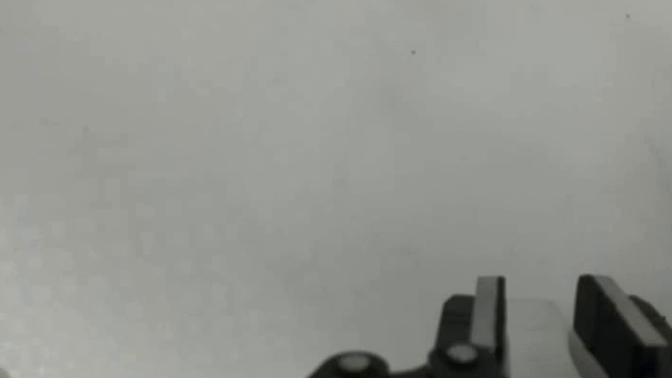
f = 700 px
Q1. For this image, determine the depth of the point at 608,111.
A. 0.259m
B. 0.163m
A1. A

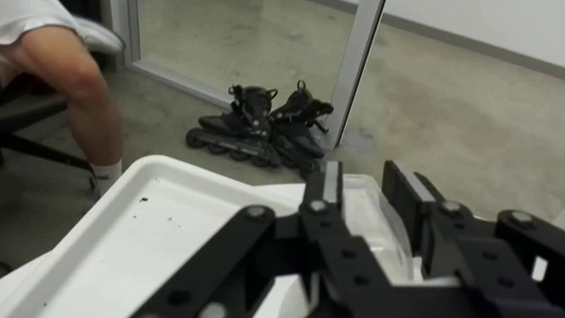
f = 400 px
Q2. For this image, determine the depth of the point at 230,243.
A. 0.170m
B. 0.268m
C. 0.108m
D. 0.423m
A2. C

